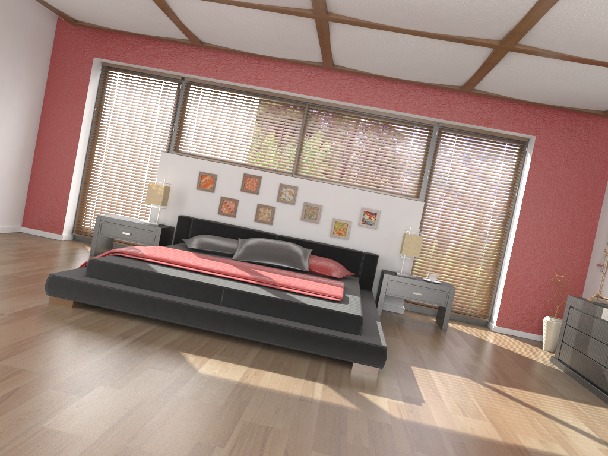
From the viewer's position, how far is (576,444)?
8.79ft

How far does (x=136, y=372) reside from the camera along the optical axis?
8.14 ft

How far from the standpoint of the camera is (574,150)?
18.0 ft

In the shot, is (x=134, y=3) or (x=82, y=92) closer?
(x=134, y=3)

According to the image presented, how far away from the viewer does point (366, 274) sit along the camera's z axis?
5.42 m

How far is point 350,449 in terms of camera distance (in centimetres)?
211

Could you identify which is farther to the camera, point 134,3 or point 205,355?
point 134,3

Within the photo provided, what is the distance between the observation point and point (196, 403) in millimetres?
2269

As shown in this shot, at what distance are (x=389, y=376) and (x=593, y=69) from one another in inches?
110

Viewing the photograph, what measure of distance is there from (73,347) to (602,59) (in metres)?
3.93

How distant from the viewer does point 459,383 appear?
3358mm

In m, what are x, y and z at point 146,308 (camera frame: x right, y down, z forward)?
(-0.98, 0.50, 3.29)

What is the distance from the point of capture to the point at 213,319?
10.7 ft

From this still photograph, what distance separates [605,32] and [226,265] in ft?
9.74

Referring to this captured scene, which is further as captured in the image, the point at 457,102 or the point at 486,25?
the point at 457,102

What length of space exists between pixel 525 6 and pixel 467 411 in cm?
240

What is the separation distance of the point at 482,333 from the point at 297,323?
9.03 ft

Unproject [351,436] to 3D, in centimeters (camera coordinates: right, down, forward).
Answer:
(20, 89, 224)

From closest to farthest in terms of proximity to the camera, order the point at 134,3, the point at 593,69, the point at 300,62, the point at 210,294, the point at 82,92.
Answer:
the point at 210,294 < the point at 593,69 < the point at 134,3 < the point at 300,62 < the point at 82,92

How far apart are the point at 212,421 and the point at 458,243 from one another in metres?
4.24

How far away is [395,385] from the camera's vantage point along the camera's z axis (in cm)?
307

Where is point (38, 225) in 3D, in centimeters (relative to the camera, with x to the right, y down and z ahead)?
(-303, -3, 603)

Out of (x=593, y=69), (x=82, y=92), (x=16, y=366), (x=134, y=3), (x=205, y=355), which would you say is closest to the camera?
(x=16, y=366)
